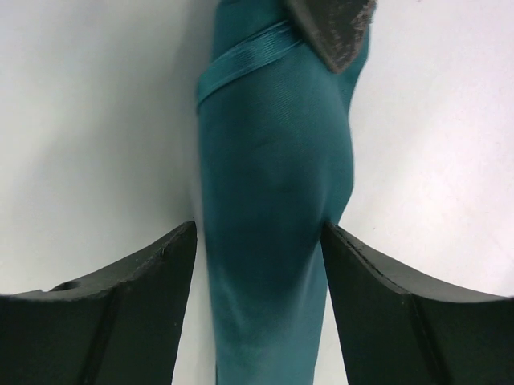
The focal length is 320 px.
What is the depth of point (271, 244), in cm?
13.8
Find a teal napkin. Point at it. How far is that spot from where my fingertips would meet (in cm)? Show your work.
Where the fingertips would meet: at (258, 230), depth ≈ 14.9 cm
Teal napkin: at (273, 200), depth ≈ 13.3 cm
Forward = object depth - fingertip depth = 13.3 - 14.9 = -1.6 cm
Right of the fingertips ≈ 0.7 cm
Down from the fingertips ≈ -1.4 cm
Total distance = √(forward² + right² + down²) = √((-1.6)² + 0.7² + (-1.4)²) = 2.2 cm
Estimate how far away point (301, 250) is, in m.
0.142
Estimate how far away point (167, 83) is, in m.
0.134
